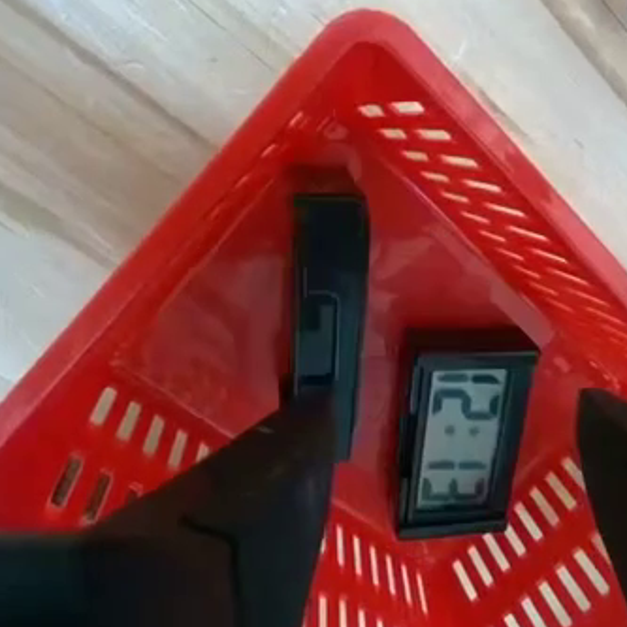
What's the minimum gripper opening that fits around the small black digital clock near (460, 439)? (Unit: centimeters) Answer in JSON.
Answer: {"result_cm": 3}
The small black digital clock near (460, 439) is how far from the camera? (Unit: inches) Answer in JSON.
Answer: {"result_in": 7}
